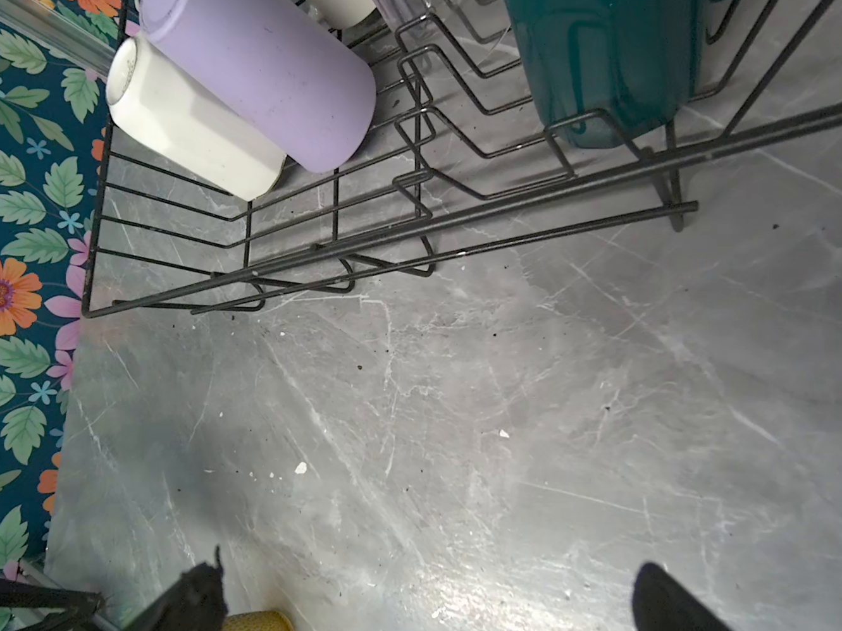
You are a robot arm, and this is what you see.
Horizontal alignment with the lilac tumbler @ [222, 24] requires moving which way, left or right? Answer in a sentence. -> Compared with the jaws, the lilac tumbler @ [222, 24] is off to the left.
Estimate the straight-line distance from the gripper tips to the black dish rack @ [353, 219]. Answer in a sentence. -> The black dish rack @ [353, 219] is located 11.6 in from the end effector's fingertips.
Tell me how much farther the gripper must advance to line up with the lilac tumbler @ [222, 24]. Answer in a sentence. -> The gripper's remaining advance to be level with the lilac tumbler @ [222, 24] is 8.6 in.
